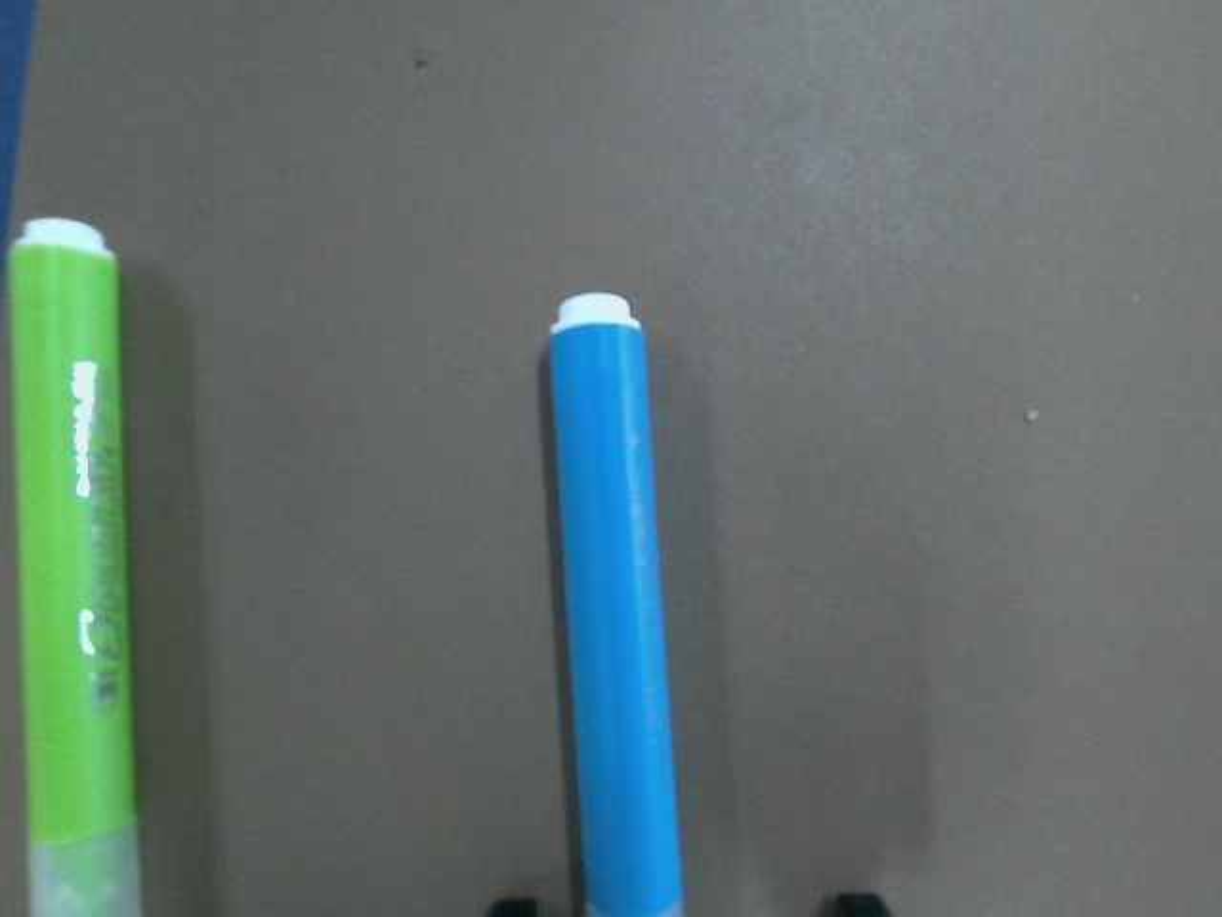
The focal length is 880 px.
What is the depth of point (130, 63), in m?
0.16
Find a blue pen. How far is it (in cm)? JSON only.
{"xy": [600, 386], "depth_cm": 14.0}
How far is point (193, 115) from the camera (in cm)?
15.6
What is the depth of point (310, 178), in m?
0.15
